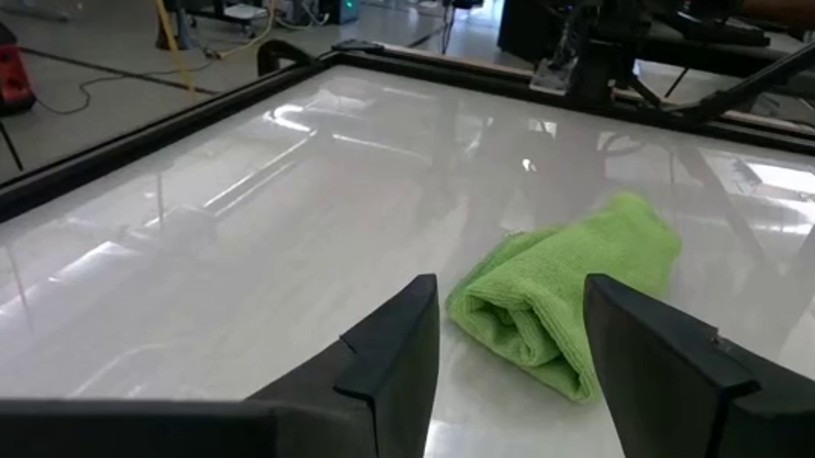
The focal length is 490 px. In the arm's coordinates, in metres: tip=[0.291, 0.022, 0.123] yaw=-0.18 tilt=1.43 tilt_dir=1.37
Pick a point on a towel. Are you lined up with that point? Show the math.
Towel: pixel (515, 304)
Where the gripper would land, going straight down: below the picture
Error right in the picture ≈ 0.026 m
Error up in the picture ≈ 0.115 m
Picture right, in the arm's axes = (cos(yaw), sin(yaw)) = (cos(-0.18), sin(-0.18)) = (0.984, -0.179)
Picture up, in the arm's axes = (-sin(yaw), cos(yaw)) = (0.179, 0.984)
Move = error right * picture right + error up * picture up = 0.026 * (0.984, -0.179) + 0.115 * (0.179, 0.984) = (0.046, 0.109) m
Goal = tip + move = (0.291, 0.022) + (0.046, 0.109) = (0.337, 0.131) m
Length of the move = sqrt(0.046^2 + 0.109^2) = 0.118 m
Lined up (within 0.02 m)? 0.118 >= 0.02, so no
